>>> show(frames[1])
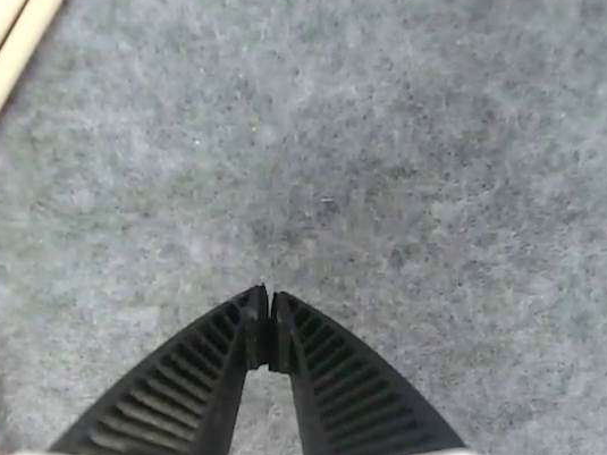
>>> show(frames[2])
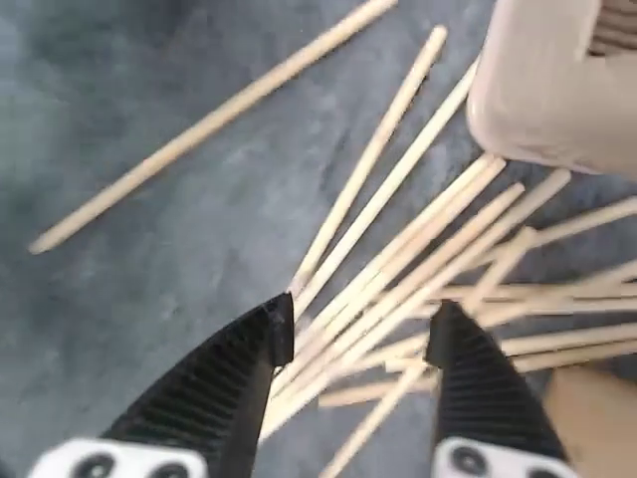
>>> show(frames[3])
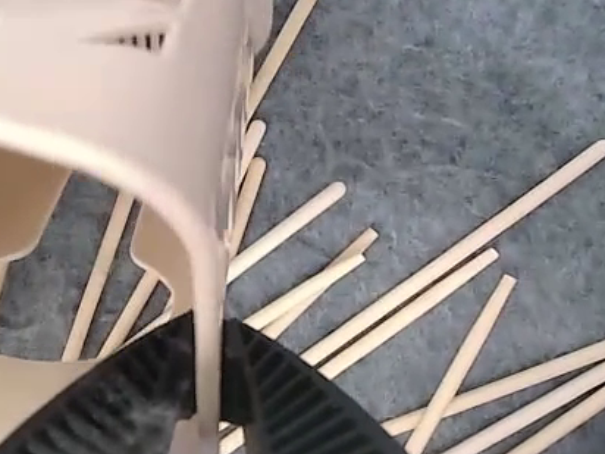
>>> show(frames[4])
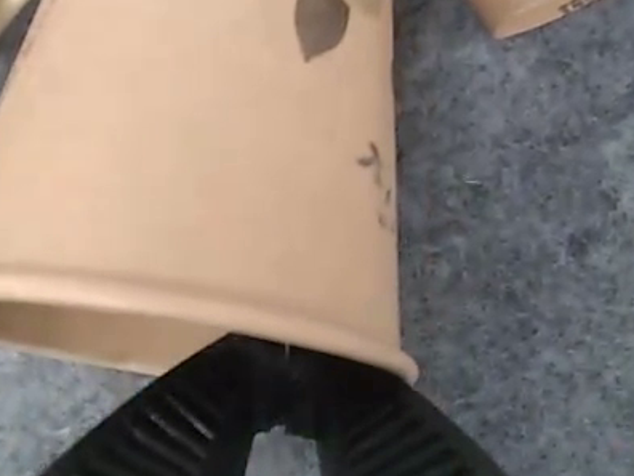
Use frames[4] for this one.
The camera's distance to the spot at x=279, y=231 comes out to 3.4 inches.
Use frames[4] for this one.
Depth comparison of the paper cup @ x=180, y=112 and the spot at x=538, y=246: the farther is the spot at x=538, y=246.
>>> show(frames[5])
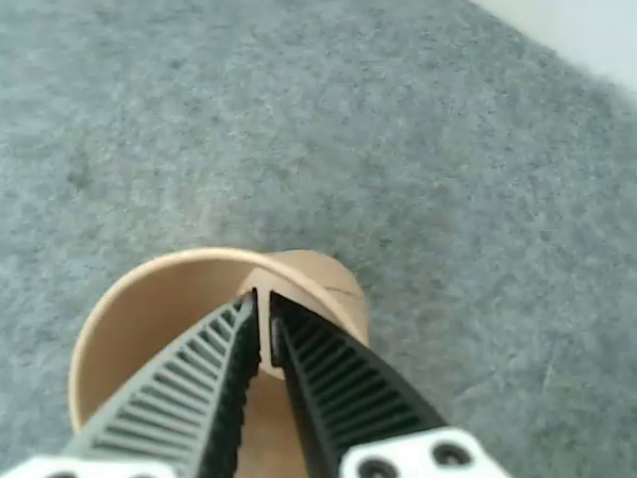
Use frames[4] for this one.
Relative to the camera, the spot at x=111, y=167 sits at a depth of 3.3 inches.
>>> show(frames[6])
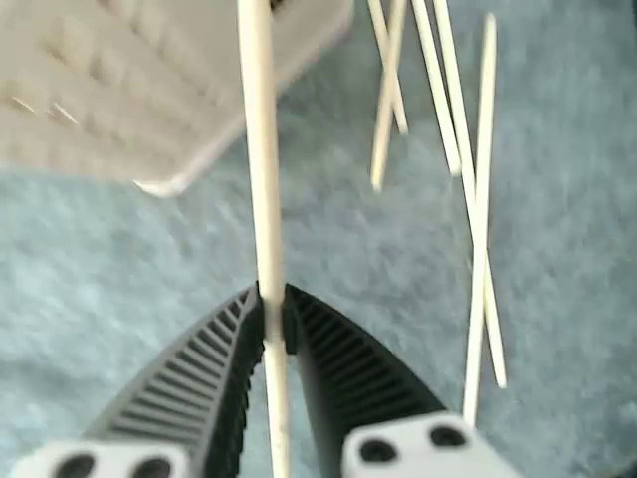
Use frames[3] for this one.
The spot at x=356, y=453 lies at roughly 3.7 inches from the camera.
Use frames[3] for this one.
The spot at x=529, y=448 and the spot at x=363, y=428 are 6.5 inches apart.
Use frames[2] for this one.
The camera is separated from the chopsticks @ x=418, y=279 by 7.2 inches.
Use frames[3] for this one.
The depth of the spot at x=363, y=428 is 3.9 inches.
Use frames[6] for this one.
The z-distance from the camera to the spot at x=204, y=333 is 4.1 inches.
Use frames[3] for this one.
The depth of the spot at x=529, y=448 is 9.5 inches.
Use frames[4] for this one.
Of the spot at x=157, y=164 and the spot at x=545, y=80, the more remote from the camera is the spot at x=545, y=80.
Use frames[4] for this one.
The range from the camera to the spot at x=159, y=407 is 4.0 inches.
